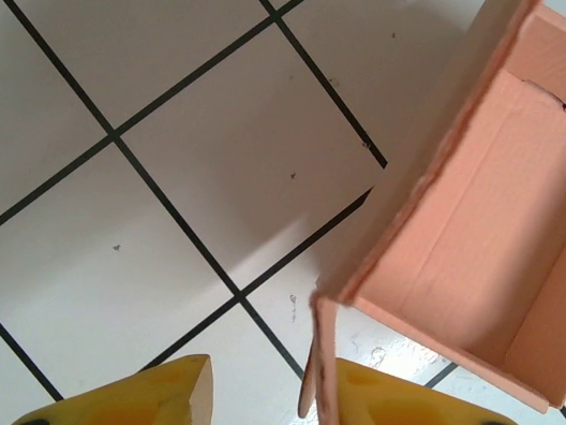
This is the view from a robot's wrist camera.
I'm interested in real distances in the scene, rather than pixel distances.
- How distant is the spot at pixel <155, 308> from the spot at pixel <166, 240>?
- approximately 34 mm
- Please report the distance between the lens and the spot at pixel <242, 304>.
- approximately 211 mm
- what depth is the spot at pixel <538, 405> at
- approximately 187 mm
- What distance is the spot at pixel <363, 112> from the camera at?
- approximately 221 mm
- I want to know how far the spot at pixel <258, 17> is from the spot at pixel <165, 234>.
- approximately 117 mm
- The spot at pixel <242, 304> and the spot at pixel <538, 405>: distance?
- approximately 138 mm
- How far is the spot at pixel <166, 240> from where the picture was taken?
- approximately 206 mm
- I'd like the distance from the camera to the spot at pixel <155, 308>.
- approximately 205 mm
